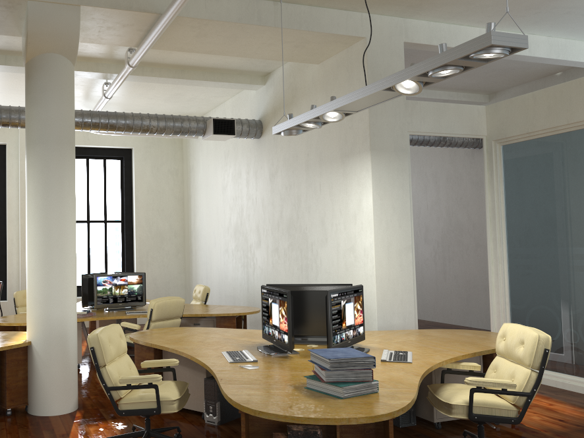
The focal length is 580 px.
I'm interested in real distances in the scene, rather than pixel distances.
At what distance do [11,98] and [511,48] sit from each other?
8652mm

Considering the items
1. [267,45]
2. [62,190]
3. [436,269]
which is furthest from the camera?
[436,269]

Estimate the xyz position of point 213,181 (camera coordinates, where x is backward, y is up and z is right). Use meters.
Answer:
(-11.64, 0.75, -1.57)

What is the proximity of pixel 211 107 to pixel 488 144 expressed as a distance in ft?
17.9

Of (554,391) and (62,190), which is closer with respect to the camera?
(62,190)

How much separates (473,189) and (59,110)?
8.76 m

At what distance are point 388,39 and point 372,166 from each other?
1593 mm

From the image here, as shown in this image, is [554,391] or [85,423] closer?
[85,423]

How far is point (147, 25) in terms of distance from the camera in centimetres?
630

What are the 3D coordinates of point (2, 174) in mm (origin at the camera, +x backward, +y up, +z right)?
(-11487, 937, -6064)

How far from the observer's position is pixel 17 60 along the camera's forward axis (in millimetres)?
7722

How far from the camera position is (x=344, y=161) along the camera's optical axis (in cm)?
769

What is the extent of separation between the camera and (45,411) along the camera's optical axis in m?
5.52

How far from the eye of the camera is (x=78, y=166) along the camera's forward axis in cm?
1966

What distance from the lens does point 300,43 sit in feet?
24.0

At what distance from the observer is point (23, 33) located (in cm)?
602

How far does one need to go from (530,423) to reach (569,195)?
2.71 meters

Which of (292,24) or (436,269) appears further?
(436,269)

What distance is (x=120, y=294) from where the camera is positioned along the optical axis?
337 inches

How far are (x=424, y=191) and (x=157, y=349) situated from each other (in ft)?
29.1

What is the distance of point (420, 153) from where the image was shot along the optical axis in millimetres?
13527

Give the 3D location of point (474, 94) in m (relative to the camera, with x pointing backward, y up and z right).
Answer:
(-11.75, 2.33, 3.33)

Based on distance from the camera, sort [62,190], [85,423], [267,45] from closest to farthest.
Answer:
[85,423]
[62,190]
[267,45]
